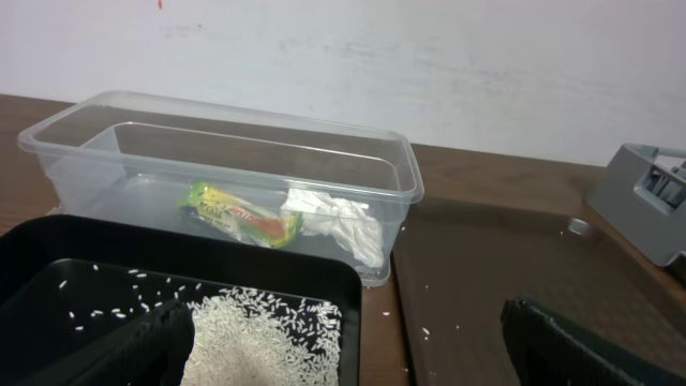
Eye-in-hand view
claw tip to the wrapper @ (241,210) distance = 211 millimeters.
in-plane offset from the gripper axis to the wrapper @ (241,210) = Left 85 millimeters and down 67 millimeters.
